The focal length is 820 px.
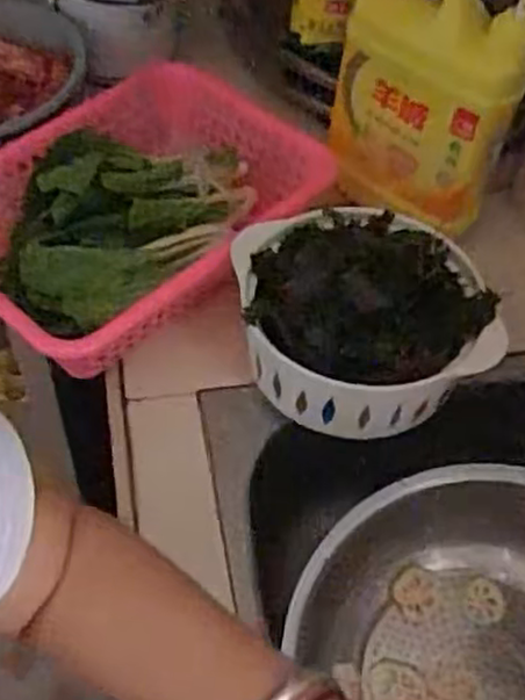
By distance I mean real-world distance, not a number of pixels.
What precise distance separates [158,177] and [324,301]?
203mm

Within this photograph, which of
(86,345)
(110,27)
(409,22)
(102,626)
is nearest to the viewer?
(102,626)

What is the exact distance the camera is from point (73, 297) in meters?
0.62

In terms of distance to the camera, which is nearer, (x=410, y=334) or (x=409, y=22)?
(x=410, y=334)

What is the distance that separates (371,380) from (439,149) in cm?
23.0

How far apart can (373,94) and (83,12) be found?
0.33 m

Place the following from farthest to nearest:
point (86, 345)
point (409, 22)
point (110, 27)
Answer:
point (110, 27)
point (409, 22)
point (86, 345)

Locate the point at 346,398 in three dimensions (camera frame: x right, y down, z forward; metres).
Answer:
(0.057, 0.033, 0.558)

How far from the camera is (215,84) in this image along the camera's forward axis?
0.75 m

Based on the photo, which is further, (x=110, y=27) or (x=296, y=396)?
(x=110, y=27)

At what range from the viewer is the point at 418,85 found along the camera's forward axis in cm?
65.1

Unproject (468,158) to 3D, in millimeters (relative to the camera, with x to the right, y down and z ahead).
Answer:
(163, -152, 665)

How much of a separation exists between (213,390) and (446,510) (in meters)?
0.21

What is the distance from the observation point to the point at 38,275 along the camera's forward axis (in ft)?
2.04

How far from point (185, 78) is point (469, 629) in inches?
20.94

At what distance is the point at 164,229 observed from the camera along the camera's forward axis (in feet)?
2.23

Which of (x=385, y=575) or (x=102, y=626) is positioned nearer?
(x=102, y=626)

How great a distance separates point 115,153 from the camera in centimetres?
70.3

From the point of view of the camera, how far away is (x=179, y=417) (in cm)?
63.3

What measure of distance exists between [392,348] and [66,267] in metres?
0.26

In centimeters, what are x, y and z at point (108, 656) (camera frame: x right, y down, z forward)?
(-7.6, 15.1, 39.3)

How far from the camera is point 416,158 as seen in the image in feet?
2.27

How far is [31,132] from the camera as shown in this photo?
0.71 meters
